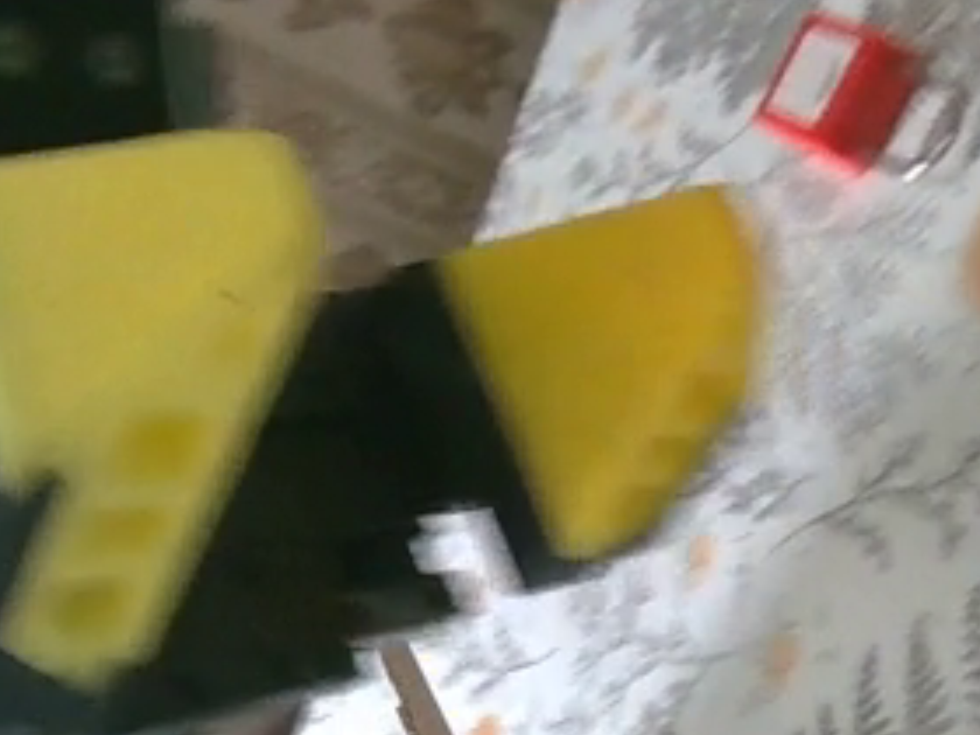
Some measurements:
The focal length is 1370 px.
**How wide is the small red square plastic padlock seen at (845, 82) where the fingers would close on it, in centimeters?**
around 3.9 cm

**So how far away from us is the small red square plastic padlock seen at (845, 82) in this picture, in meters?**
around 0.408 m

